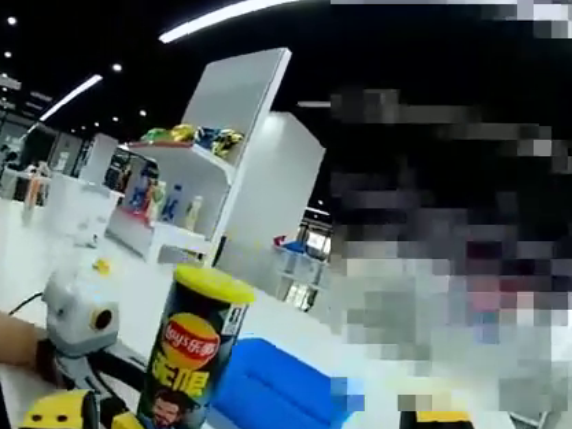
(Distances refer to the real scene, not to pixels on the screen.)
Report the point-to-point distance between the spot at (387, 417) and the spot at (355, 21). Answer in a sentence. The distance is about 2.69 m.
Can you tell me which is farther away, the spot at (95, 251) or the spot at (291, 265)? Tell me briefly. the spot at (291, 265)
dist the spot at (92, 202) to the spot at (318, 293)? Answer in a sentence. That's roughly 2.29 m.
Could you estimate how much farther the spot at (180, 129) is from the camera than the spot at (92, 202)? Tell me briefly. Roughly 0.43 m farther from the camera.
